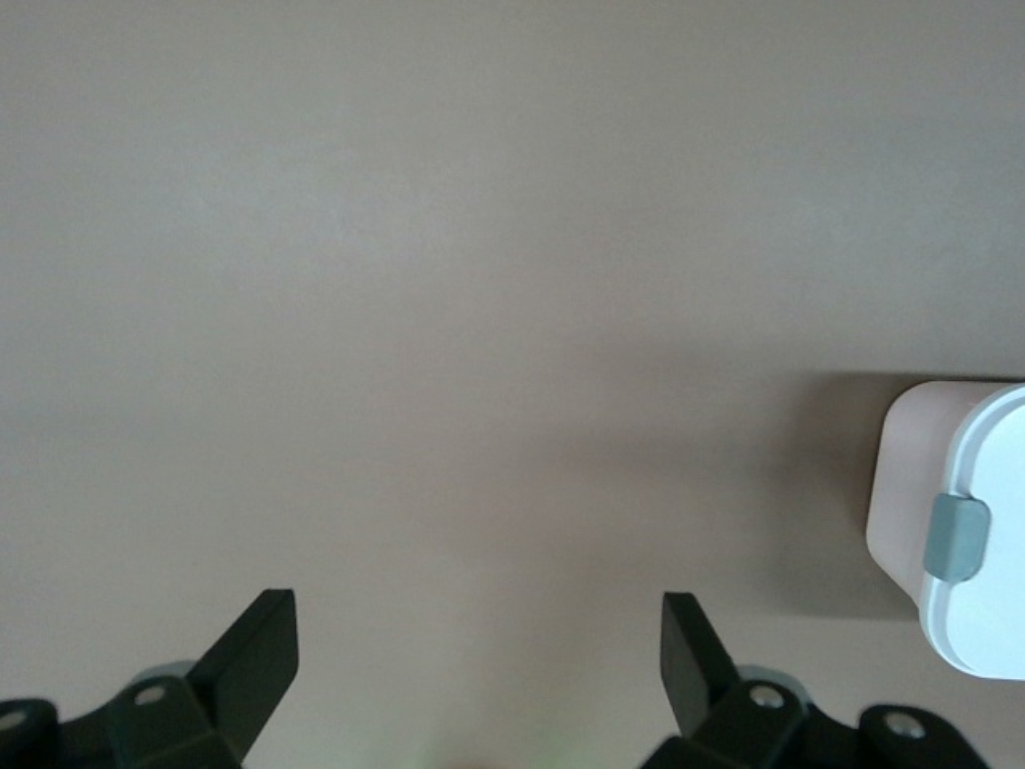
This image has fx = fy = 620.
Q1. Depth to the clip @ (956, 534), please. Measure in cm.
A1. 45.3 centimetres

